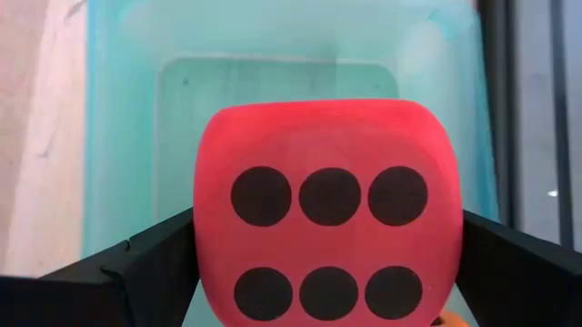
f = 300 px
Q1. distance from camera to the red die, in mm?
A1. 80 millimeters

